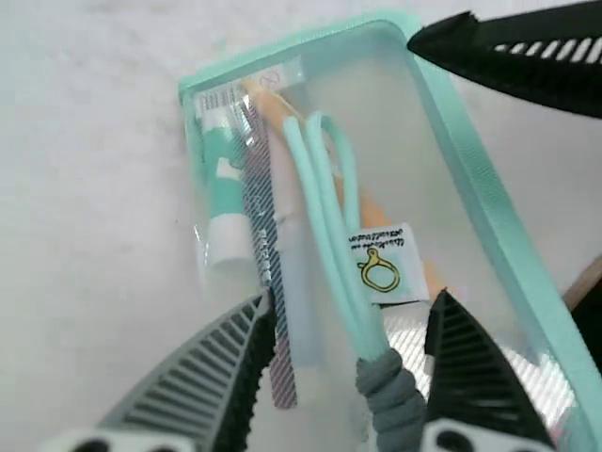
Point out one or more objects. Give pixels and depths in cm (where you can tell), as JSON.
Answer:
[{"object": "striped pen", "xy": [259, 217]}, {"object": "orange pencil", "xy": [271, 103]}, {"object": "mint-and-white tube", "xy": [221, 212]}, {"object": "white tag", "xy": [381, 266]}, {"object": "mint loop cord", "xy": [320, 188]}, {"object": "grey sleeve", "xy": [388, 396], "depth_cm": 10.5}]

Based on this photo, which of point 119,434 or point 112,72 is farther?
point 112,72

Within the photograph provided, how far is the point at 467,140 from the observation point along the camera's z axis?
0.669ft

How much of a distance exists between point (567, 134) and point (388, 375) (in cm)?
17.2

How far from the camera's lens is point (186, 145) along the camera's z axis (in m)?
0.24

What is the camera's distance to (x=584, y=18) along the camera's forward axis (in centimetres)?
8.8

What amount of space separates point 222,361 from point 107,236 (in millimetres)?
192

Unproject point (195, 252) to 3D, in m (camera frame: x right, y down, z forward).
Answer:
(-0.063, 0.015, 0.254)

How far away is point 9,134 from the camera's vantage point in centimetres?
25.6

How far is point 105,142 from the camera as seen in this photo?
0.815ft

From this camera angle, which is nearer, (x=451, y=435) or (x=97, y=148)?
(x=451, y=435)

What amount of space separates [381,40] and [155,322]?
8.19 inches

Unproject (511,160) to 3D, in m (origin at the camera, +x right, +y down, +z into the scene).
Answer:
(0.106, -0.034, 0.216)

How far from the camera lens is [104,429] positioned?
0.08 metres

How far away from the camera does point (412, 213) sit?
8.93 inches

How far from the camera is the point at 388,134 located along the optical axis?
22.1cm

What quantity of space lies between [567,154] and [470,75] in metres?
0.14

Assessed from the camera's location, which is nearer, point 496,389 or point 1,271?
point 496,389
